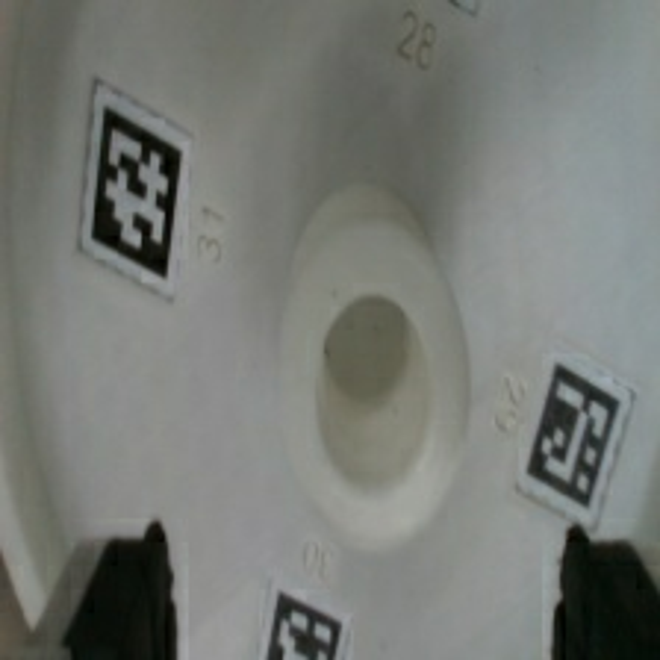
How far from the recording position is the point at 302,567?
0.14m

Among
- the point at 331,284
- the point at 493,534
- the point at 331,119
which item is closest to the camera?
the point at 331,284

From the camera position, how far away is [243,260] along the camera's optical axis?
0.12m

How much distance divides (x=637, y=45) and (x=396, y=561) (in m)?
0.10

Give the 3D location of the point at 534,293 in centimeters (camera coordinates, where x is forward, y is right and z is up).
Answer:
(12.7, 5.4, 0.5)

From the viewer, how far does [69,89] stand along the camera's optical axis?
0.373 feet

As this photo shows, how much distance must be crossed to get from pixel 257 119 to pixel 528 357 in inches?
3.24

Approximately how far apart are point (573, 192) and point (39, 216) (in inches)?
5.40

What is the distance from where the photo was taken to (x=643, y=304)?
12.8 centimetres

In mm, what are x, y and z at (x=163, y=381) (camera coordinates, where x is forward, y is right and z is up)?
(128, -47, -9)

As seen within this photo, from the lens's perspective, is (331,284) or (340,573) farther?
(340,573)

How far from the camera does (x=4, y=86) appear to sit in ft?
0.36

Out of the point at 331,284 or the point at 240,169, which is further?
the point at 240,169

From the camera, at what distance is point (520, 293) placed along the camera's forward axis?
127 mm

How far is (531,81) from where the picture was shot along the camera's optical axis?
0.12 meters

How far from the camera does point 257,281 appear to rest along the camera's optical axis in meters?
0.12

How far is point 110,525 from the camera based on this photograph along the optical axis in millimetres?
135

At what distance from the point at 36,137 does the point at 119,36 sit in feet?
0.08

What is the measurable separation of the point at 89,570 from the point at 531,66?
0.374 ft

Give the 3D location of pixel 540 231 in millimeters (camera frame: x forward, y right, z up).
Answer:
(124, 55, 14)

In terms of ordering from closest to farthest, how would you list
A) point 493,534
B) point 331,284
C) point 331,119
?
point 331,284, point 331,119, point 493,534

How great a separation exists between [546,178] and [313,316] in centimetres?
6.7
